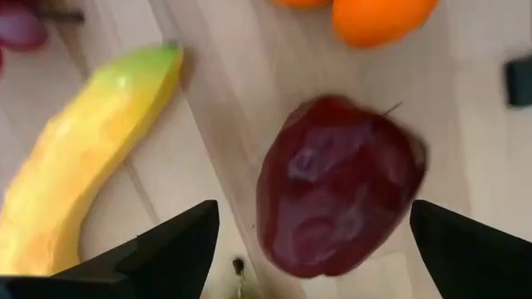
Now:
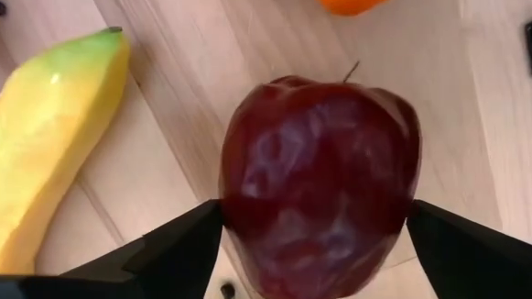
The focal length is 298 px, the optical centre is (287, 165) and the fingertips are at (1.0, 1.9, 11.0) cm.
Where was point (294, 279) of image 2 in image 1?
[304, 246]
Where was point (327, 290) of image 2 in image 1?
[324, 261]
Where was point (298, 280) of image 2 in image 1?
[306, 247]
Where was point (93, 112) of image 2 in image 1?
[150, 111]
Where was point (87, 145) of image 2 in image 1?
[141, 136]
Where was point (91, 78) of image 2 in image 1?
[152, 86]
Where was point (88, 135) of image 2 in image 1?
[141, 129]
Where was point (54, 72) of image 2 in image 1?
[122, 78]
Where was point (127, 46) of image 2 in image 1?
[181, 58]
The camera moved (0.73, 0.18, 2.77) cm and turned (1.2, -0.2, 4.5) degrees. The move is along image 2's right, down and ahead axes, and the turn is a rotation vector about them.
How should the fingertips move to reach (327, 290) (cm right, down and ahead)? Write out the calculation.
Match in image 1: (324, 261)
Lens distortion: small
Corrected for the turn = (324, 261) rotated by (-1.2, 0.2, -4.5) degrees = (333, 265)
Shift in y = 265 - 290 = -25 px
Pixels from centre = 265 - 165 = 100 px
Depth = (focal length * move down - pixels from centre * move ahead) / shift = (298 * 0.18 - 100 * 2.77) / (-25) = (53.64 - 277) / (-25) = -223.36 / (-25) = 8.9 cm
Right of the camera = (x - centre x) * depth / focal length = (327 - 287) * 8.9 / 298 = 1.2 cm
Down from the camera = (y - centre y) * depth / focal length = (290 - 165) * 8.9 / 298 = 3.7 cm
Offset = (right, down, depth) - fingertips = (1.2, 3.7, 8.9) - (1.0, 1.9, 11.0) = (0.2, 1.8, -2.1) cm
Between the fingers? maybe
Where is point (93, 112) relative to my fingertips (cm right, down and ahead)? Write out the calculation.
Match in image 1: (150, 111)
Lens distortion: small
Corrected for the turn = (150, 111) rotated by (-1.2, 0.2, -4.5) degrees = (148, 128)
Shift in x = 148 - 93 = 55 px
Pixels from centre = 148 - 287 = -139 px
Depth = (focal length * move right - pixels from centre * move ahead) / shift = (298 * 0.73 - (-139) * 2.77) / 55 = (217.54 - (-385.03)) / 55 = 602.57 / 55 = 11.0 cm
Right of the camera = (x - centre x) * depth / focal length = (93 - 287) * 11.0 / 298 = -7.2 cm
Down from the camera = (y - centre y) * depth / focal length = (112 - 165) * 11.0 / 298 = -2.0 cm
Offset = (right, down, depth) - fingertips = (-7.2, -2.0, 11.0) - (1.0, 1.9, 11.0) = (-8.2, -3.9, 0.0) cm
Between the fingers? no
